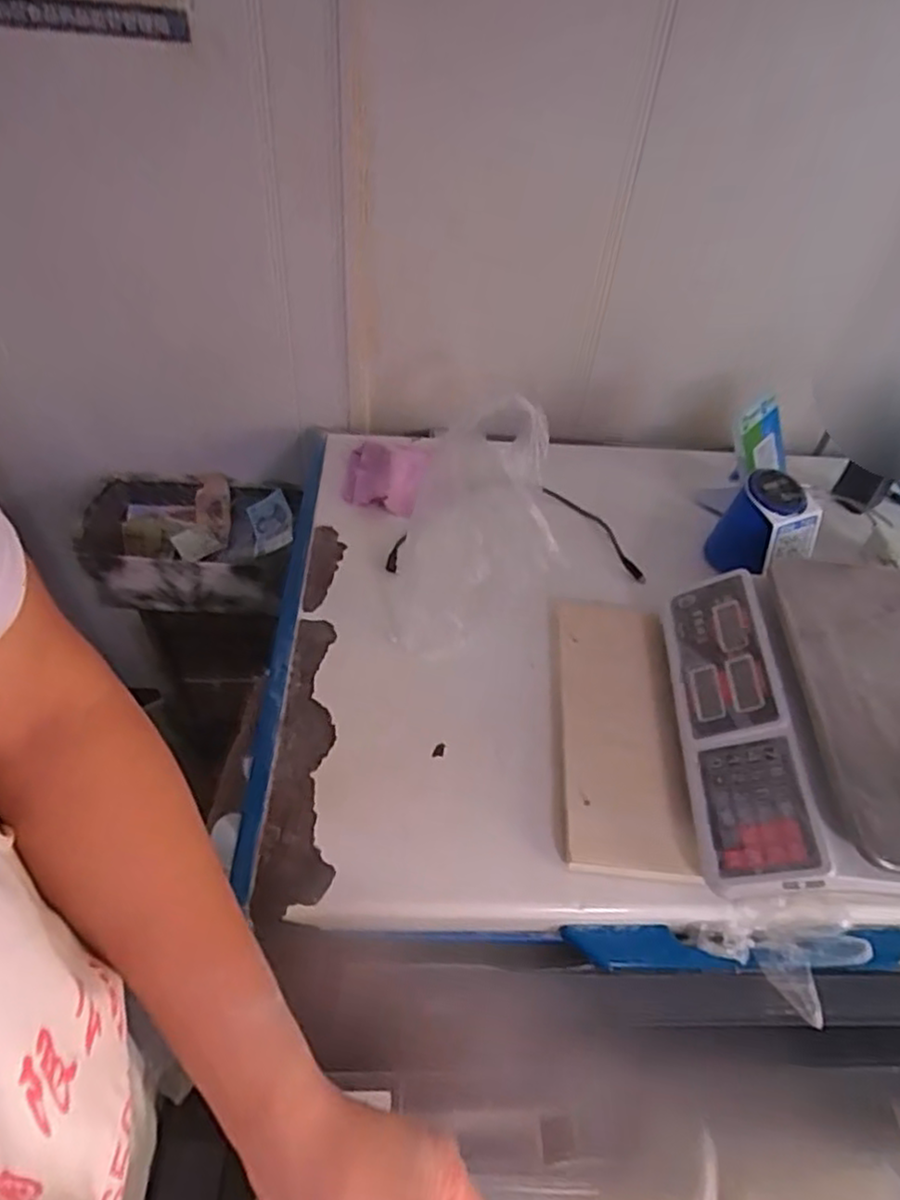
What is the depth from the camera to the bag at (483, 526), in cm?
76.1
